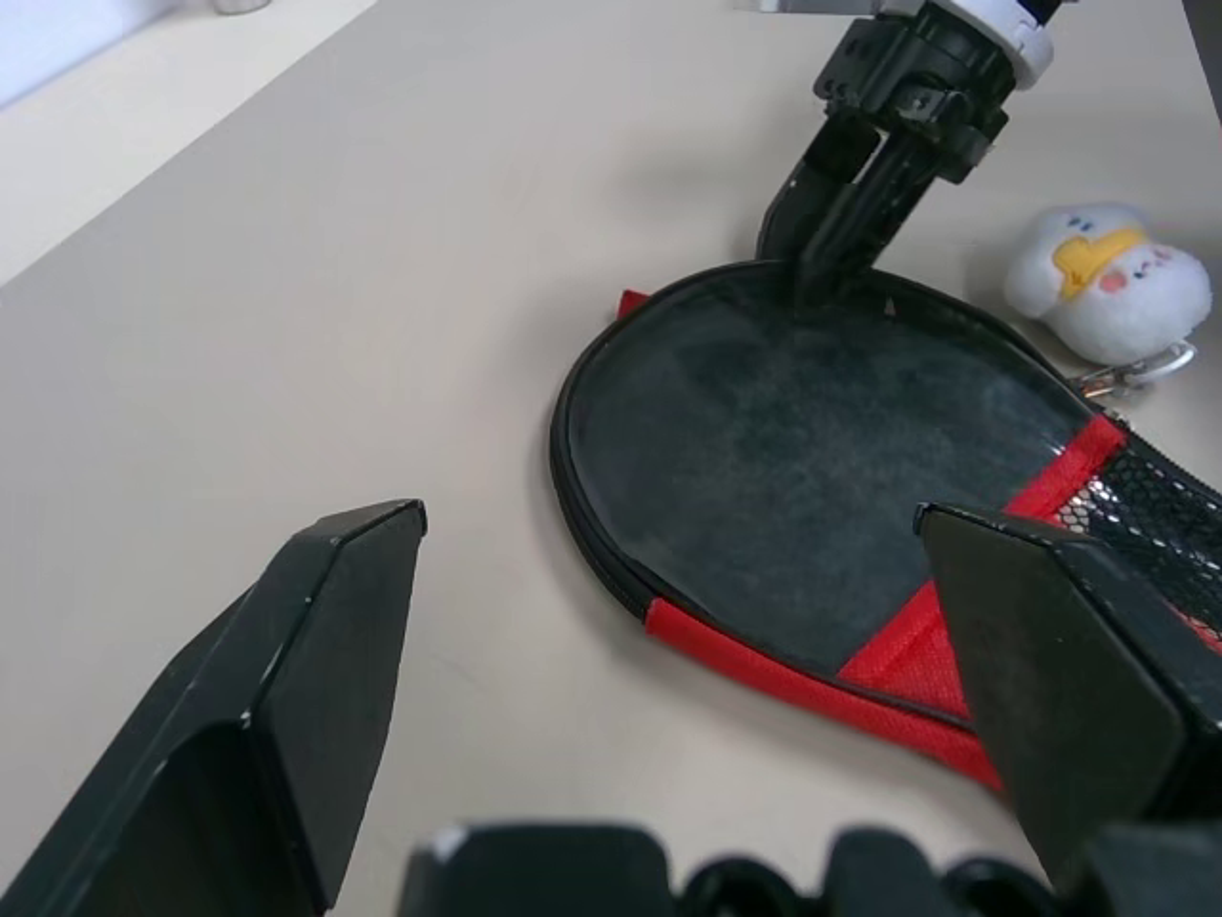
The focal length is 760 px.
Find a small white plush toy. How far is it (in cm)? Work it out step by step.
Position in the image: (1117, 295)
Opposite edges: (1030, 229), (1185, 337)
Size in the image = √((1185 − 1030)² + (337 − 229)²) = 189 px
True size ≈ 6.6 cm
Distance = focal length × true size ÷ size in the image = 760 × 6.6 ÷ 189 = 26.5 cm
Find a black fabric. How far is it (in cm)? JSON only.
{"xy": [757, 447], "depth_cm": 26.2}
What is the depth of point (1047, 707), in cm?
7.4
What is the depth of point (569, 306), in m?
0.327
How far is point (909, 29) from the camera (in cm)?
24.3
